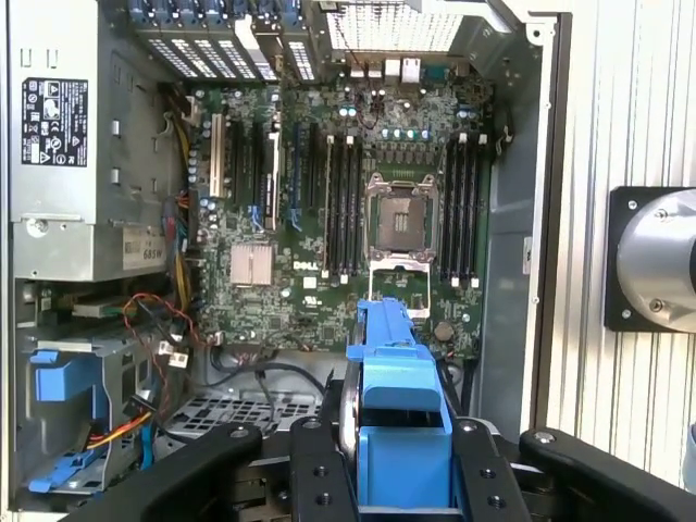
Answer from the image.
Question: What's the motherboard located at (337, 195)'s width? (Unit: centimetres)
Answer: Approx. 31.8 cm.

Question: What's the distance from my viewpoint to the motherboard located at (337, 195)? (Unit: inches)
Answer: Approx. 18.2 in.

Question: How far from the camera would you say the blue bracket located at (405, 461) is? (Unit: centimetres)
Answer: Approx. 10.3 cm.

